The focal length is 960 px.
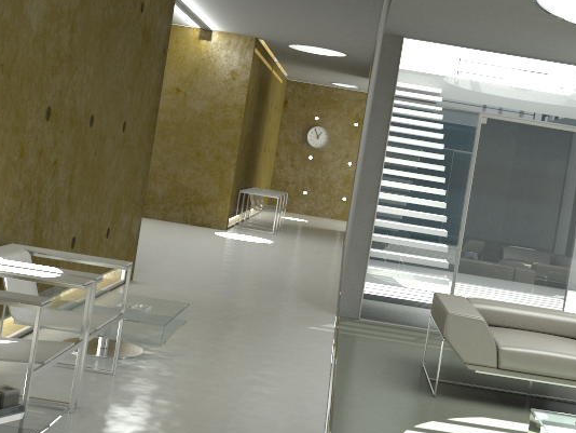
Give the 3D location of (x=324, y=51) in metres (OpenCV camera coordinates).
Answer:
(0.65, -2.95, 17.03)

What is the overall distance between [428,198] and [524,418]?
3.25 meters

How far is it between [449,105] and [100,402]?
495cm

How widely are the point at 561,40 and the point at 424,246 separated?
240cm

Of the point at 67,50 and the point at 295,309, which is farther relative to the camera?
the point at 295,309

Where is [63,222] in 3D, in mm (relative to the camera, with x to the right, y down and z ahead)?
(-1558, 42, 6812)

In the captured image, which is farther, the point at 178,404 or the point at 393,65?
the point at 393,65

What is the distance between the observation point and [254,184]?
19899mm

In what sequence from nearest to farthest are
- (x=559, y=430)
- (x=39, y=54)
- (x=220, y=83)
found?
(x=559, y=430) → (x=39, y=54) → (x=220, y=83)

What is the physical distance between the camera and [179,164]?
53.5 feet

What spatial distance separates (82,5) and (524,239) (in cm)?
465

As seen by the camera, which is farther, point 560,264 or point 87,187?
point 560,264

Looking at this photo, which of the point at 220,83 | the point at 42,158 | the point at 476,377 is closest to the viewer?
the point at 42,158

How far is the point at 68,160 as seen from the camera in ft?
21.9

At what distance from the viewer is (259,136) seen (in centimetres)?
1942

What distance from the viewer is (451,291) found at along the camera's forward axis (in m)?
8.94

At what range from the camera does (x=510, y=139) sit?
8852 millimetres

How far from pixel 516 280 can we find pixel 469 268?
45 cm

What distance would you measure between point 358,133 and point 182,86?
8.53m

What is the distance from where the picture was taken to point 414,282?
355 inches

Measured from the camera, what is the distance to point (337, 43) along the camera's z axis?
49.7 ft

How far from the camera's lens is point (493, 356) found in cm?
626

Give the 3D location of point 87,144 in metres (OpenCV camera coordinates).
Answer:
(-1.45, -0.53, 7.10)
